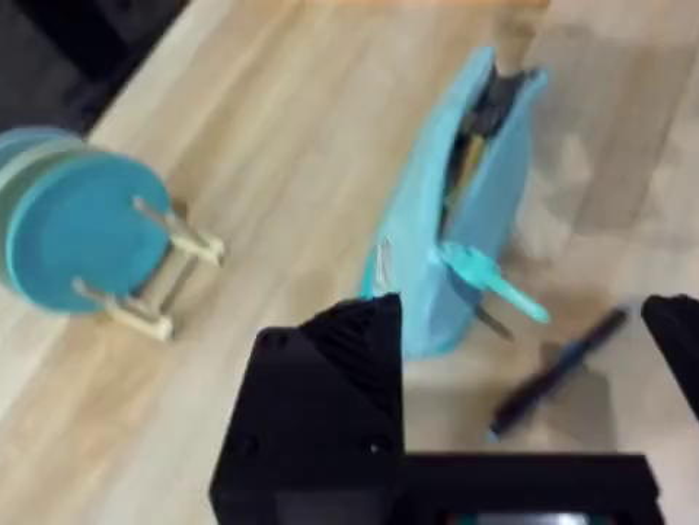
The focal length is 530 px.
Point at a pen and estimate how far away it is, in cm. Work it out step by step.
Position in the image: (519, 403)
Endpoints: (488, 433), (620, 308)
Apparent size = √((620 − 488)² + (433 − 308)²) = 182 px
True size ≈ 13.1 cm
Depth = focal length × true size / apparent size = 530 × 13.1 / 182 = 38.1 cm
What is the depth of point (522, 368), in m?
0.379
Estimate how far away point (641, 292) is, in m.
0.393
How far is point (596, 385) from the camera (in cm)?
37.2
